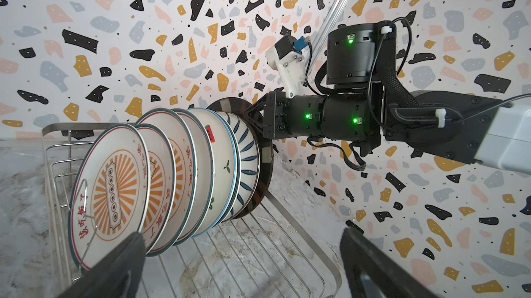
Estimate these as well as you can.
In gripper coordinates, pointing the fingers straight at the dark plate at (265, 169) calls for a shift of 4.4 cm right and 12.8 cm down.
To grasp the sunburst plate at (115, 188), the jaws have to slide left.
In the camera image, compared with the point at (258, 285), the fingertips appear higher.
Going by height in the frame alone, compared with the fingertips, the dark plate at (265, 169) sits higher.
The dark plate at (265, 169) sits 34.9 cm from the camera.
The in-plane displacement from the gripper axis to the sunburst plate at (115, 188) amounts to 17.5 cm left and 10.6 cm down.
